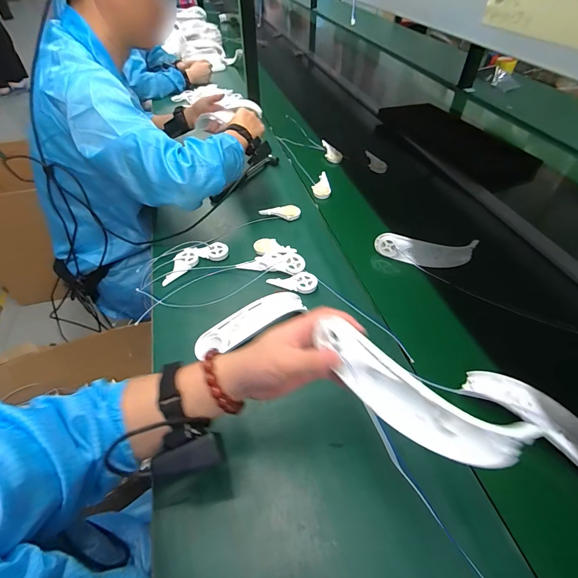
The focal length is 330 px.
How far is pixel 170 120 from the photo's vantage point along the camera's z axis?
924mm

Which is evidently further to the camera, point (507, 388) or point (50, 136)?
point (50, 136)

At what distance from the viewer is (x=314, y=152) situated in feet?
3.325

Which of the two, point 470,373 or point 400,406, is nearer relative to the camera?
point 400,406

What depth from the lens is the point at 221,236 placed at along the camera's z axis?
72.3 cm

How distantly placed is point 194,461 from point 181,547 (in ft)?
0.366

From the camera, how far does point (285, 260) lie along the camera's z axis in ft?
2.133

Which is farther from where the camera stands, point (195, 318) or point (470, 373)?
point (195, 318)

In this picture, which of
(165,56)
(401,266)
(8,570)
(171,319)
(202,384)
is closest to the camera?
(8,570)

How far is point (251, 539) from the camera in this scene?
373 mm

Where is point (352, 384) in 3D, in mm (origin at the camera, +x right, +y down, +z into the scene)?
(61, 92, 318)

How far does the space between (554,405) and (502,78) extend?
149.9 cm

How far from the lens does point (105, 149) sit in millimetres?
606

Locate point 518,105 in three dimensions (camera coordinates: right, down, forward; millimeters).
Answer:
(897, -717, 1292)

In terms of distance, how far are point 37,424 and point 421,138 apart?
123.6 centimetres

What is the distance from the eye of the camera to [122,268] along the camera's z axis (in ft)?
2.921

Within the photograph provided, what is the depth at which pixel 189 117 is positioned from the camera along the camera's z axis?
94.4cm

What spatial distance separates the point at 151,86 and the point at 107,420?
1.361 meters

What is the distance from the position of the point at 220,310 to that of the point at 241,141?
0.371 metres

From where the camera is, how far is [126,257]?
0.877 meters

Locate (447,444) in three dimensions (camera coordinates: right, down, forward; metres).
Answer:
(0.132, 0.129, 0.275)

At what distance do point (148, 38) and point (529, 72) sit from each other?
1.596 metres

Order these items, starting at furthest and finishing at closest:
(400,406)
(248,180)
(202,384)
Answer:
(248,180), (202,384), (400,406)
